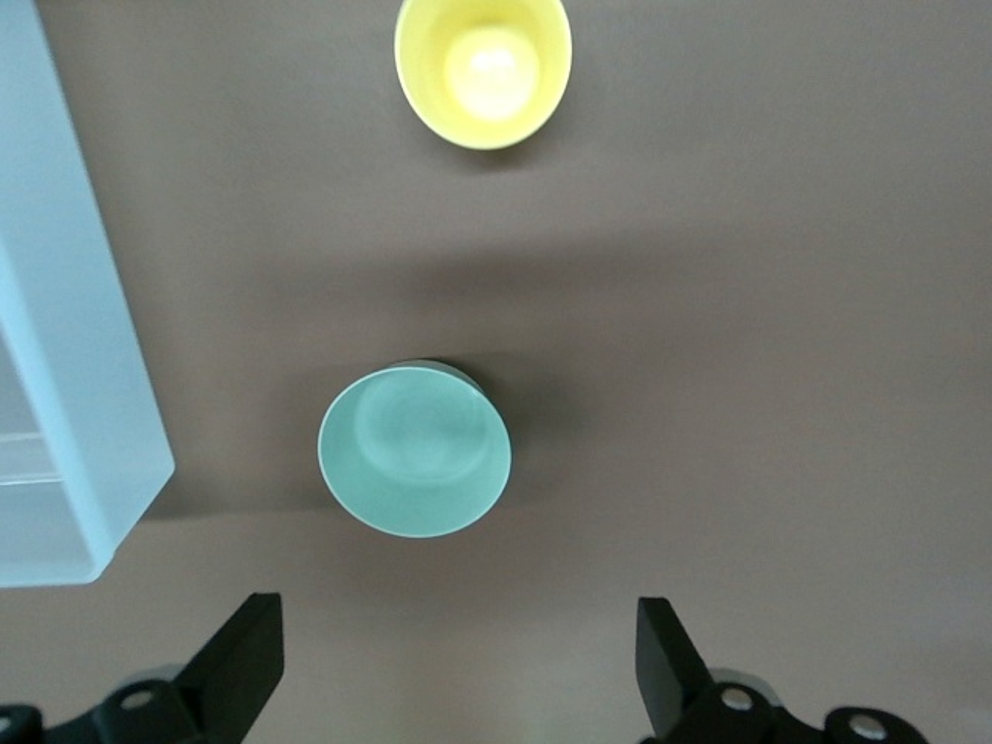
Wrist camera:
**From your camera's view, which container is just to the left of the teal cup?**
The light blue bin.

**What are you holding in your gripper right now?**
Nothing, it's empty.

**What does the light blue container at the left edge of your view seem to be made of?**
It seems to be made of translucent plastic.

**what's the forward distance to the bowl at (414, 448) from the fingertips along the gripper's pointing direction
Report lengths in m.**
0.262 m.

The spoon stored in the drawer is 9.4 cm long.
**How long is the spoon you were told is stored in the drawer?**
9.4 cm

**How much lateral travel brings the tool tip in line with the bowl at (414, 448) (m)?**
Left 0.051 m.

